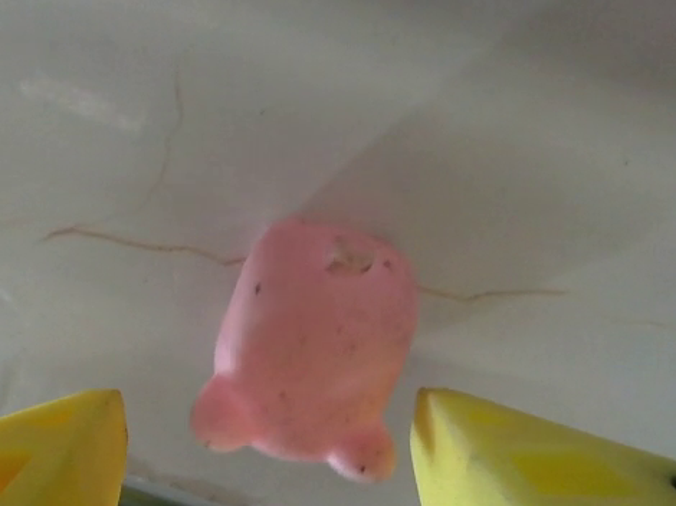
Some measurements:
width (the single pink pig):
1.2 inches
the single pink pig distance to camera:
3.4 inches
